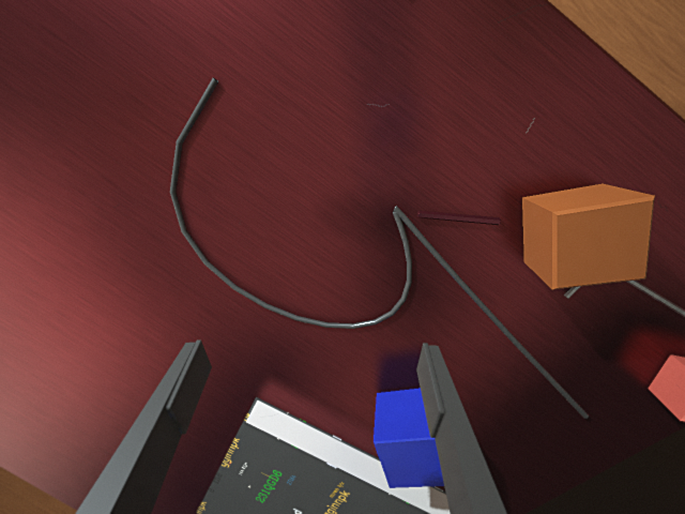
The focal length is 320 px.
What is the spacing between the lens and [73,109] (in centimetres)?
19.0

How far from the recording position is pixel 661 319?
0.180 meters

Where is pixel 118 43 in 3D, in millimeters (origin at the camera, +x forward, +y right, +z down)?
(172, -122, -117)

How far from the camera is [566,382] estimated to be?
0.204 metres

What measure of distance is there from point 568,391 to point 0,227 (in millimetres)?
412

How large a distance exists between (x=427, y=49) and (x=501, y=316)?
0.505 ft

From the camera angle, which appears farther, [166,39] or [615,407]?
[615,407]

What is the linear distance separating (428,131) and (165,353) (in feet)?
0.813

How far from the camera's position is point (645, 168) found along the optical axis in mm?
156

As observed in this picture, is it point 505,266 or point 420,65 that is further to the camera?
point 505,266

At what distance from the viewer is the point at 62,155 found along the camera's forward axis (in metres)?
0.202

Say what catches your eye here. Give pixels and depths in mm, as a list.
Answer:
- book [306, 473]: 238 mm
- block [406, 440]: 188 mm
- hex key [647, 291]: 174 mm
- cube [588, 236]: 136 mm

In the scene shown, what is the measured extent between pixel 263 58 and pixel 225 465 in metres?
0.286

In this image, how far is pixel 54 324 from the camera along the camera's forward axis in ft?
0.843

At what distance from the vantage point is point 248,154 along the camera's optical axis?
18.3 cm

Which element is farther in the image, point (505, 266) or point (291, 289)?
point (291, 289)

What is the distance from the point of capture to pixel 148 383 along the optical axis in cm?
26.5

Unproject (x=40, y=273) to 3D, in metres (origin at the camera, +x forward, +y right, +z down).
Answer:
(0.240, -0.229, 0.013)
